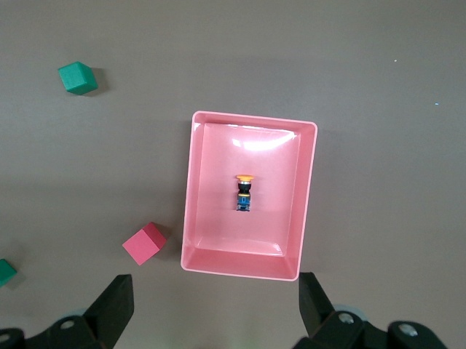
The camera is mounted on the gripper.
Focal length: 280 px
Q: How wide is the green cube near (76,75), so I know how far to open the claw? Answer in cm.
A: Maybe 6.5 centimetres.
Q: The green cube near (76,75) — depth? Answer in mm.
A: Somewhere near 582 millimetres.
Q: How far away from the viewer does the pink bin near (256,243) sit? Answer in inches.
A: Close to 26.1 inches.
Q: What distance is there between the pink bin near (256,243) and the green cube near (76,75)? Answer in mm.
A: My estimate is 535 millimetres.
